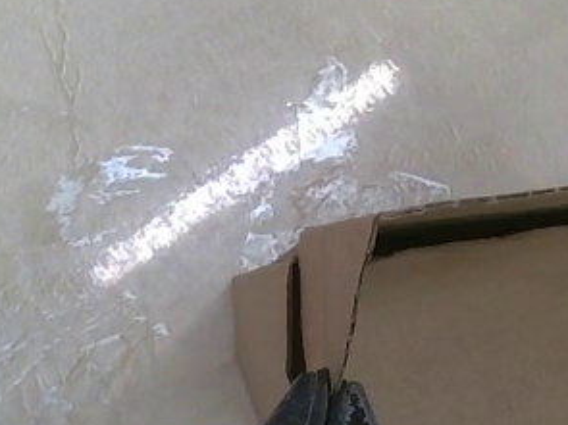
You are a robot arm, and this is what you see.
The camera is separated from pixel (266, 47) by 11.3 in.
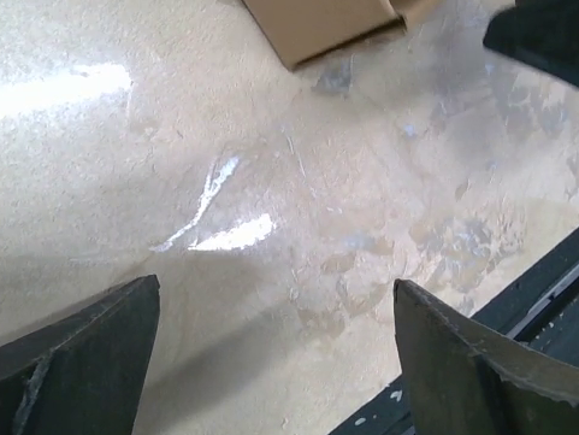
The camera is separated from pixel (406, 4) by 5.4 in.
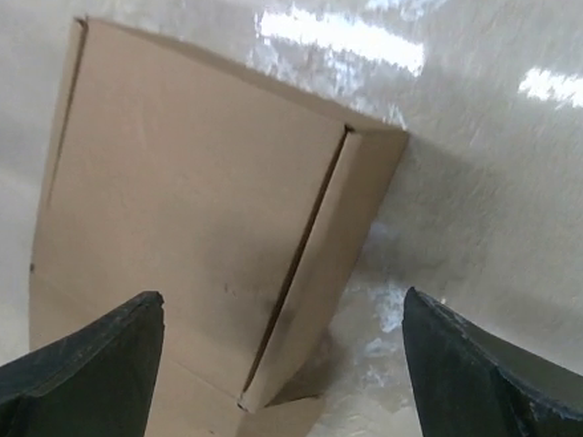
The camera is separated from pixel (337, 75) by 8.2 in.
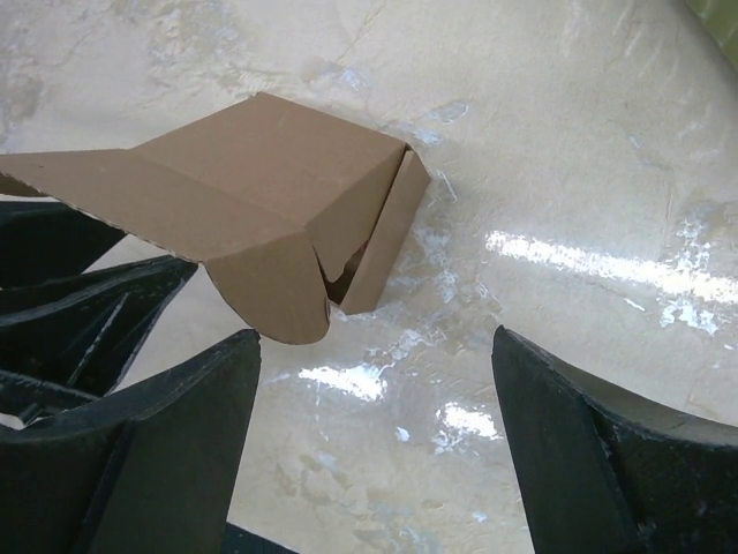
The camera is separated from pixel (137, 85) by 15.1 in.
